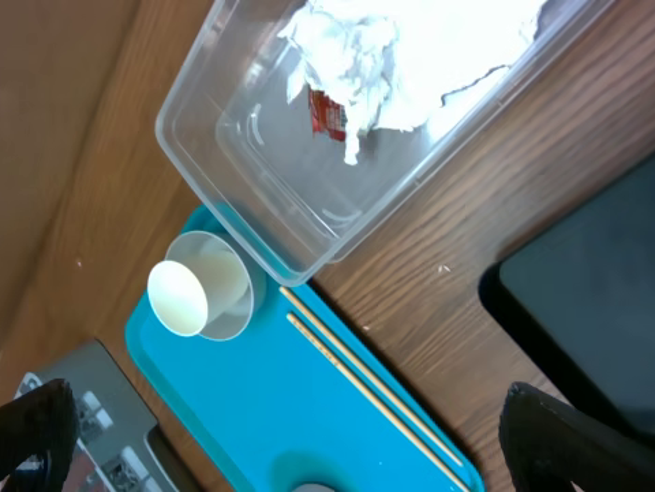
What distance is the surface at (x=652, y=313) from the camera at, in cm?
=> 33 cm.
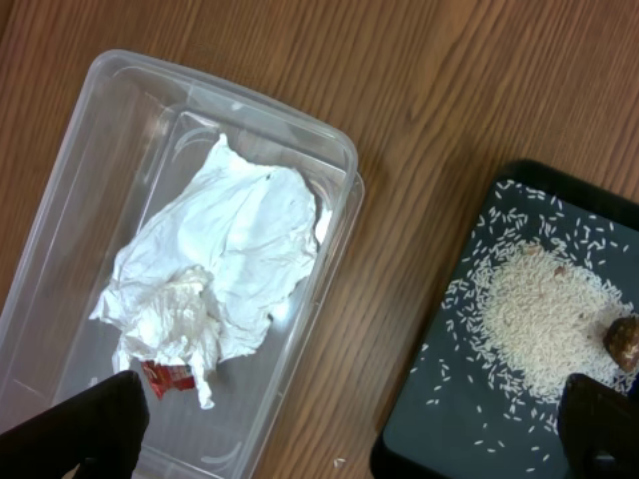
What distance is the surface at (x=471, y=314) from the camera at, in cm?
=> 35 cm.
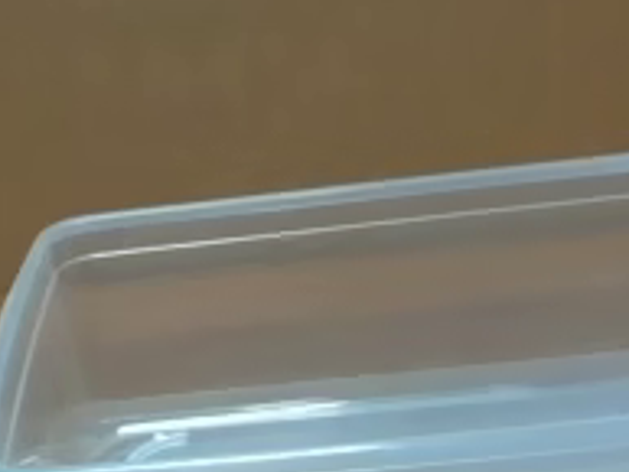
What distance is the surface at (x=516, y=161) from the camera at, in cm?
=> 64 cm.
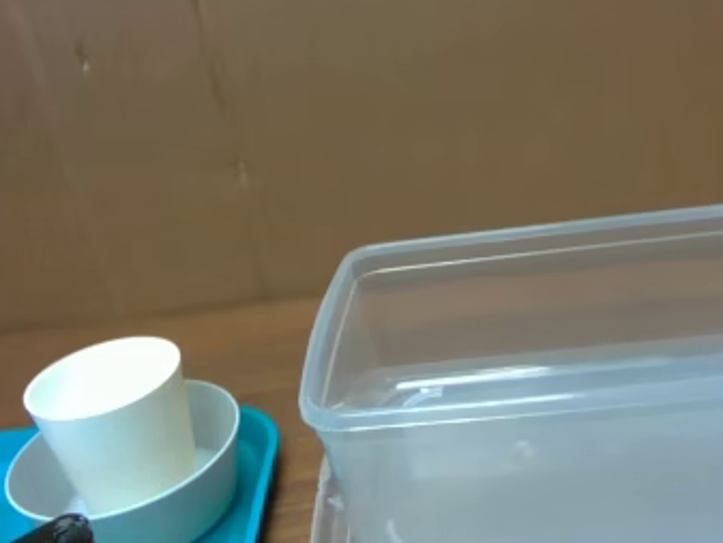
What distance is the surface at (x=168, y=241) from the camera at, in cm?
=> 65 cm.
